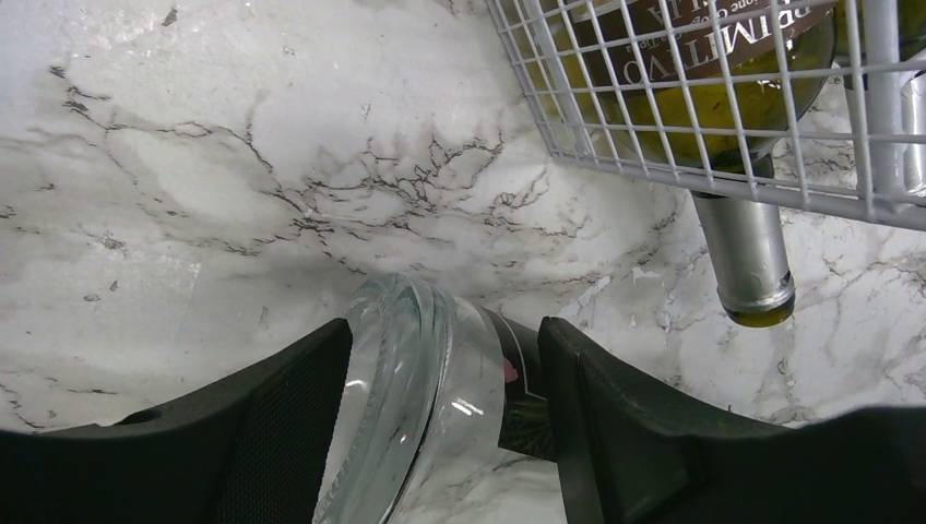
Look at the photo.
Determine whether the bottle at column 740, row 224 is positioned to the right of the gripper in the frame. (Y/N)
Y
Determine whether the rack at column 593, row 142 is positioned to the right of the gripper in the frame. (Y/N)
Y
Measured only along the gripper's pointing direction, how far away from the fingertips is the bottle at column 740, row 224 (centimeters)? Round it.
roughly 5 centimeters
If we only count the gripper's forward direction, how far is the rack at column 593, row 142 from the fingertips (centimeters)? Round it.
roughly 6 centimeters
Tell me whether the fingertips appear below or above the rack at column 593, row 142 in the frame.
below
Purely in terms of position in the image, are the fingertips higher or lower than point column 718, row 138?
lower
